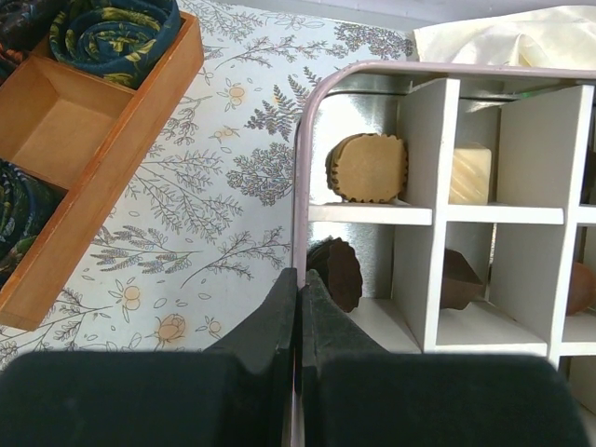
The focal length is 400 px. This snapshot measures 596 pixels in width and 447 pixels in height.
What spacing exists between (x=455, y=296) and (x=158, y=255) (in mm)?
215

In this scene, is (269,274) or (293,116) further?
(293,116)

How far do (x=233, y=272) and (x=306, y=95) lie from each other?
0.177 meters

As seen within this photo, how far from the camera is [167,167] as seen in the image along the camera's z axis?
1.062 feet

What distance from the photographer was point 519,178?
15.2cm

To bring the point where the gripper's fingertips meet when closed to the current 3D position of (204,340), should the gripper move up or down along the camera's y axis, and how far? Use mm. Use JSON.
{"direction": "down", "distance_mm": 60}

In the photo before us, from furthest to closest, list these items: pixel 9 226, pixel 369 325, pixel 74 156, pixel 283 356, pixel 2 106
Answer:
pixel 74 156 > pixel 2 106 > pixel 9 226 > pixel 369 325 > pixel 283 356

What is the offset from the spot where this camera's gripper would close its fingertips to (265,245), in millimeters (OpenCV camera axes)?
(-26, -4, 159)

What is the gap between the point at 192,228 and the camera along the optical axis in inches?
12.07

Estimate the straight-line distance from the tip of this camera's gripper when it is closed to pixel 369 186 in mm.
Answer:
43

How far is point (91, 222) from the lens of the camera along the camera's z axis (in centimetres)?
28.5

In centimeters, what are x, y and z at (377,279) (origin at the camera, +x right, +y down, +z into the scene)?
(3.5, 2.5, 17.6)

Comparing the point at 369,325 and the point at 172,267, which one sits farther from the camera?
the point at 172,267

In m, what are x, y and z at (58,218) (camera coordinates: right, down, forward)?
(-0.148, -0.003, 0.249)

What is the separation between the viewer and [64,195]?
0.263m

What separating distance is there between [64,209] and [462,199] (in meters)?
0.232

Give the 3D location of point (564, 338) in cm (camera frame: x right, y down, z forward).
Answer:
(9.8, 4.2, 14.3)

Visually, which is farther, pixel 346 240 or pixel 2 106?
pixel 2 106

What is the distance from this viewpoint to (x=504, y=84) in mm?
138

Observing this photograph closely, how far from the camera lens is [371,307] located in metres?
0.168

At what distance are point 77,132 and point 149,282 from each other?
0.456 ft

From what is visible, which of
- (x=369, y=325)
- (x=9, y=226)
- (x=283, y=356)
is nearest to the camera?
(x=283, y=356)

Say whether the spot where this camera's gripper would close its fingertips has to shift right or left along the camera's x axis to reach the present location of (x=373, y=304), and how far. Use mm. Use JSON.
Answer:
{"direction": "right", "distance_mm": 31}

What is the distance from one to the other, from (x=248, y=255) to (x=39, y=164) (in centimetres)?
17.6

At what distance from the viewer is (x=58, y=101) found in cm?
33.1

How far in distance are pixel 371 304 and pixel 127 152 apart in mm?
219

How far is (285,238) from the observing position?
12.28 inches
